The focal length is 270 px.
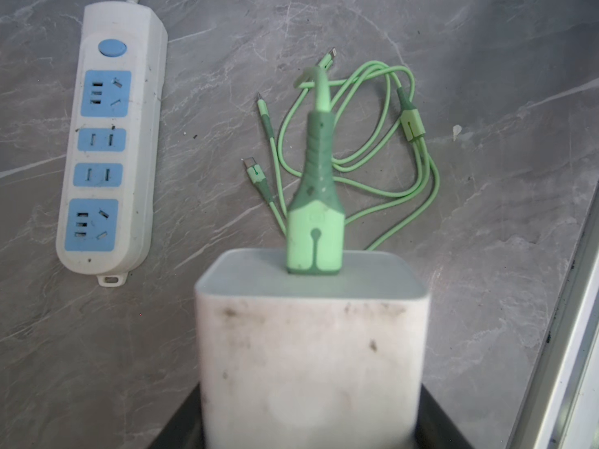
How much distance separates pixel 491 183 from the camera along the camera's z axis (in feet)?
0.718

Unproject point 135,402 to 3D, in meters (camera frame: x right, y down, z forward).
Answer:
(-0.120, 0.122, 0.209)

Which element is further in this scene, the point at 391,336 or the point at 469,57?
the point at 469,57

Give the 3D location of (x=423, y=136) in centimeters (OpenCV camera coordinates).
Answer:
(10.0, -6.7, 21.7)

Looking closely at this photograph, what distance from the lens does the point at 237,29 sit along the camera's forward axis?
0.778ft

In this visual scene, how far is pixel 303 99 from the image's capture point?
0.230m

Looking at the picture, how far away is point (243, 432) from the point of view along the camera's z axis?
0.064 meters

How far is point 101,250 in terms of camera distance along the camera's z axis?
0.191 metres

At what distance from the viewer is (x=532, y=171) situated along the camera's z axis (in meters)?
0.219

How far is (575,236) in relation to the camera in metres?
0.213

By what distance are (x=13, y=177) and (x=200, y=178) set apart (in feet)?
0.490

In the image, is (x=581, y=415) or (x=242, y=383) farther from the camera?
(x=581, y=415)

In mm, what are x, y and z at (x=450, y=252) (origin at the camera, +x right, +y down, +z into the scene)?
(120, 21, 214)

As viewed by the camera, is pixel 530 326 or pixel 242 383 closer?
pixel 242 383

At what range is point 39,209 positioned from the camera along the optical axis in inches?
8.86

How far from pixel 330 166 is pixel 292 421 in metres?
0.056

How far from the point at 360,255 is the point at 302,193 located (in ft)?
0.091

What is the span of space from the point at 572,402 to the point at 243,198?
293 mm

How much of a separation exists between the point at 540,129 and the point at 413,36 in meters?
0.131

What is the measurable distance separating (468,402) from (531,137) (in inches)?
8.10

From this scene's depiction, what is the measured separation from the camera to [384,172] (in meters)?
0.222
